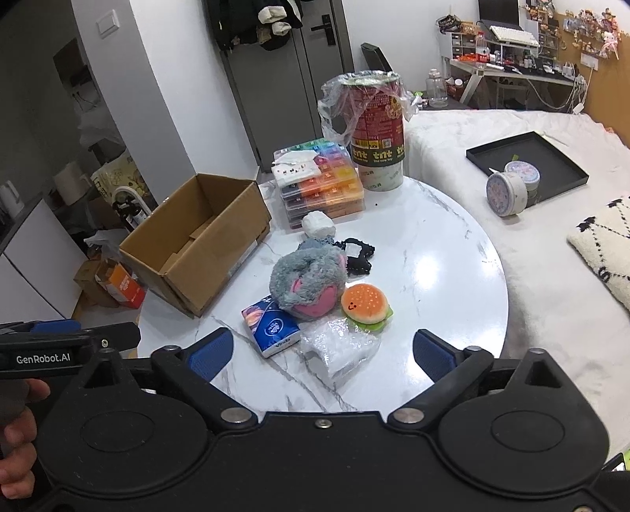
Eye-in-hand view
What's the distance from my viewpoint to the spot at pixel (303, 391)?
Answer: 11.7 inches
What's the distance from my viewpoint to the spot at pixel (480, 296)?
Answer: 13.1 inches
What's the distance from my viewpoint to the spot at pixel (154, 180)?
Answer: 41.8 inches
What's the distance from my viewpoint to the spot at pixel (317, 143)?
Answer: 22.6 inches
